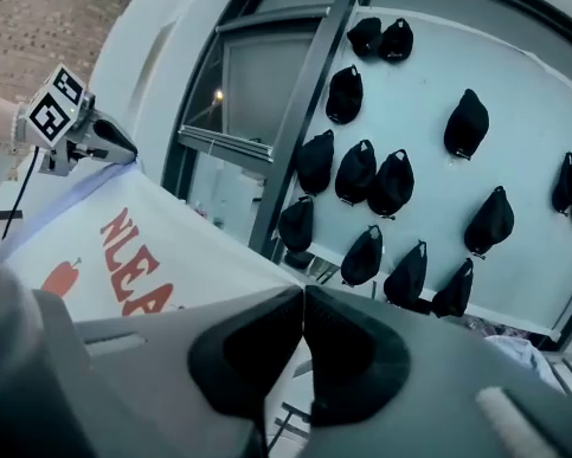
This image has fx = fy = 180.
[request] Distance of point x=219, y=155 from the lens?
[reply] 85.9 cm.
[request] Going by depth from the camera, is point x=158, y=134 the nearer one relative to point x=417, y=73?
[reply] No.
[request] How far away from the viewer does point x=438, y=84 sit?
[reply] 40.7 cm.
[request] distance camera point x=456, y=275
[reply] 51.0 cm.
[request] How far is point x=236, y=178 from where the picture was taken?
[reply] 110.5 cm.
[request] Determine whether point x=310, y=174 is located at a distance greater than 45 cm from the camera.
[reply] Yes.
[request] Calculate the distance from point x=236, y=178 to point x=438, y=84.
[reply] 117.1 cm.
